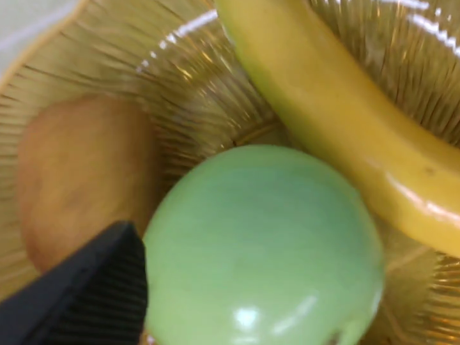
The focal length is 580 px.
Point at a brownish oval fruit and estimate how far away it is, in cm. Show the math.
Pixel: (80, 167)
Opposite edges: (15, 198), (160, 156)
Apparent size = √((160 − 15)² + (198 − 156)²) = 151 px
Actual size ≈ 5.2 cm
Distance = focal length × actual size / apparent size = 580 × 5.2 / 151 = 20.0 cm
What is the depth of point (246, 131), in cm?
23.7
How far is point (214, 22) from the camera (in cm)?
22.0
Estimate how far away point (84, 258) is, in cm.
9.7
